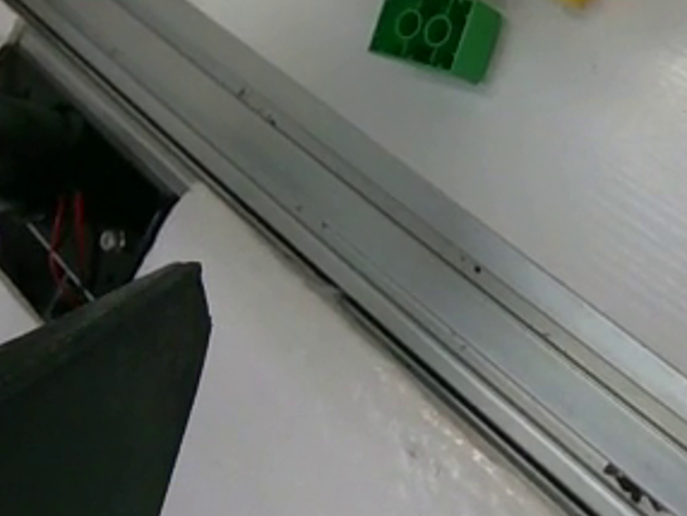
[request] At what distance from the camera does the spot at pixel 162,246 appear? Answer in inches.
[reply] 19.5
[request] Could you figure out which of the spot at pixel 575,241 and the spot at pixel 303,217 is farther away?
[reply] spot at pixel 303,217
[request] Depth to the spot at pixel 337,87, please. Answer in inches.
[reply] 17.2
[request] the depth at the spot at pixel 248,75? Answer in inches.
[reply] 19.0
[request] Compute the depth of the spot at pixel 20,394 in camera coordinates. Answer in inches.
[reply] 4.0
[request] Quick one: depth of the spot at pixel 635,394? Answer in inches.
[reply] 13.2
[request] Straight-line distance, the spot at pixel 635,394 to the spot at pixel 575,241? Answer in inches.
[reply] 2.4
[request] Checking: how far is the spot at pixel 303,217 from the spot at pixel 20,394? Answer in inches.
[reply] 13.8
